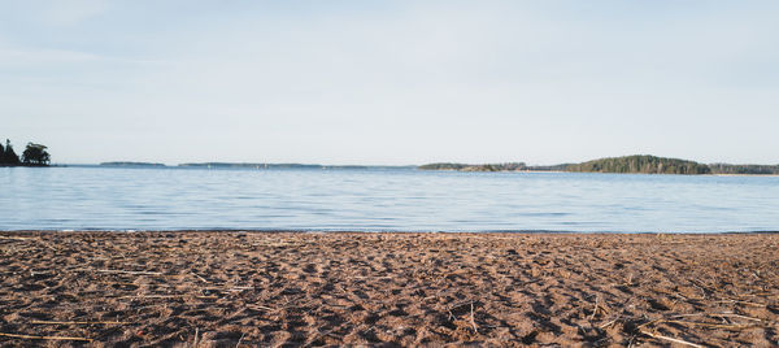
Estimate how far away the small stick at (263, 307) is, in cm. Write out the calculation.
Edge pixels: (247, 306), (276, 310)
Physical size ≈ 37.2 cm
Size in the image = sqrt((276 - 247)^2 + (310 - 306)^2) = 29 px
Focal length ≈ 470 px
Distance from the camera = focal length * physical size / size in the image = 470 * 37.2 / 29 = 602.9 cm
